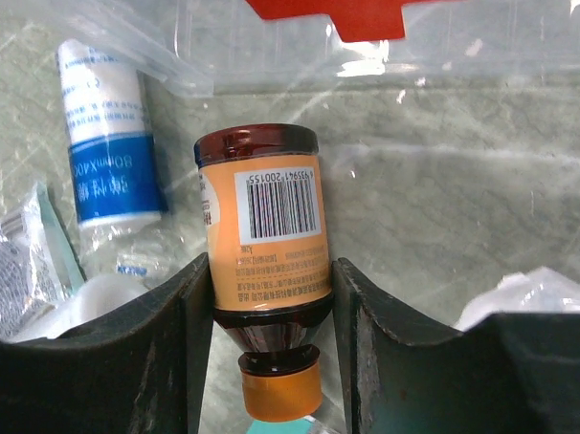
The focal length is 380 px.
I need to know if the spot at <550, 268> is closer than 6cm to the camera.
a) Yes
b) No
b
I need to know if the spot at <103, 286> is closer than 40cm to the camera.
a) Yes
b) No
a
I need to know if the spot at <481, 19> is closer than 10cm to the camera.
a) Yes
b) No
b
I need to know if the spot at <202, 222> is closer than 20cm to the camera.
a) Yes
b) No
a
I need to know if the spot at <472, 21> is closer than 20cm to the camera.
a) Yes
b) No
a
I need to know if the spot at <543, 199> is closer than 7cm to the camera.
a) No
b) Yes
a
